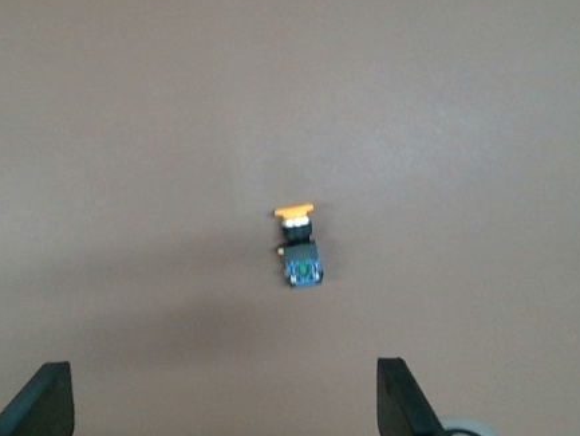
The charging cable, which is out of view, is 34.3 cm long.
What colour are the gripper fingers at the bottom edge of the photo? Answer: Black
How much distance separates the camera from the spot seen at [296, 244]? Report lengths in centimetres. Just the number. Answer: 51.1
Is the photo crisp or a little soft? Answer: A little soft and grainy
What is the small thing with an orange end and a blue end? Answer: A small electrical switch or toy-like part
Find the depth of the spot at pixel [540, 145]. Report lengths in centimetres. Just the number. Answer: 51.7
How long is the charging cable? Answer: 34.3 cm
